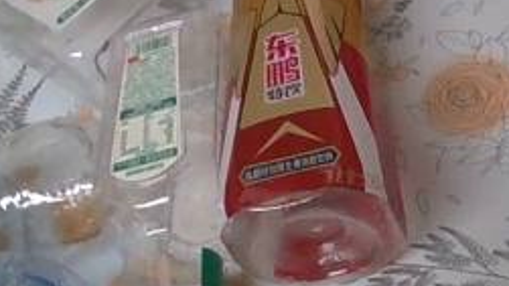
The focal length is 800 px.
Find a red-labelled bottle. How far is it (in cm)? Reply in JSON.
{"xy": [309, 175], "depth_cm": 28.4}
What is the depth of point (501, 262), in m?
0.311
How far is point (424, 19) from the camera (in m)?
0.405
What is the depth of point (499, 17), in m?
0.391
